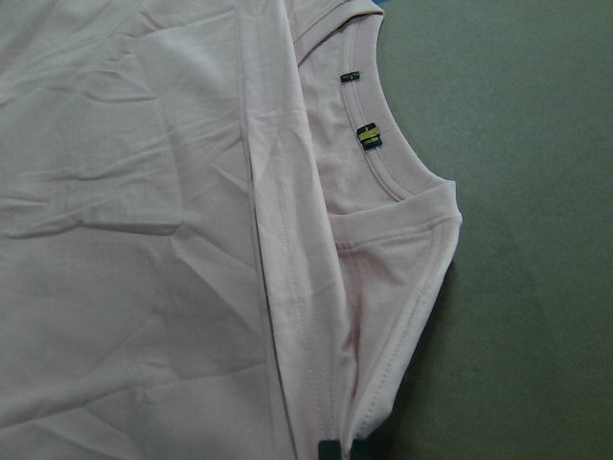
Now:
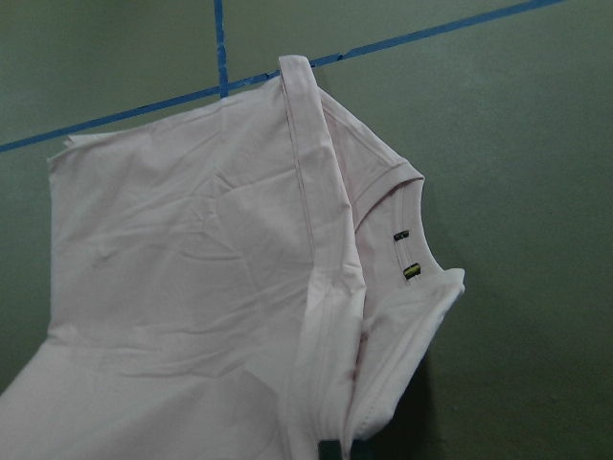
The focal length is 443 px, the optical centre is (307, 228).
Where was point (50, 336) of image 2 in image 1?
out of view
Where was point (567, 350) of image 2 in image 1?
out of view
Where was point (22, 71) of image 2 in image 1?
out of view
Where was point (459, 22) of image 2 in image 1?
out of view
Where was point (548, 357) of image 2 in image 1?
out of view
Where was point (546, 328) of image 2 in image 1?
out of view
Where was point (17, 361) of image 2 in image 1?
out of view
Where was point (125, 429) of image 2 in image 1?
out of view
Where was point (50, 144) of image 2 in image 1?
out of view
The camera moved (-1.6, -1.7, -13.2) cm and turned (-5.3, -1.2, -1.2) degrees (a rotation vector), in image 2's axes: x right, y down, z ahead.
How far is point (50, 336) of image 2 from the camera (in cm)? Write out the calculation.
In image 1: out of view, so can't triangulate
Estimated depth ≈ 40.4 cm
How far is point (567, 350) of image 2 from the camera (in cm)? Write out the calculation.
In image 1: out of view, so can't triangulate
Estimated depth ≈ 30.5 cm
